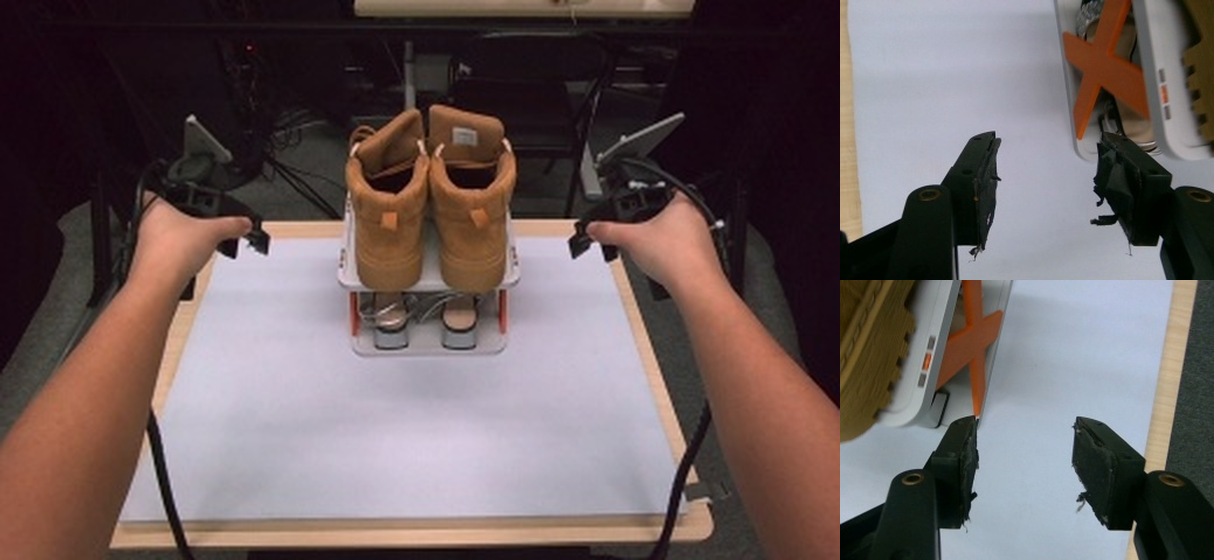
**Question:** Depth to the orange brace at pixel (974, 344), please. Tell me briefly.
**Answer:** Roughly 253 millimeters.

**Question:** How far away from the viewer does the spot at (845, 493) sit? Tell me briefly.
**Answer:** 333 millimeters, roughly.

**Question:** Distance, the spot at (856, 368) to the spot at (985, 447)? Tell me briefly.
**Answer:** Somewhere around 210 millimeters.

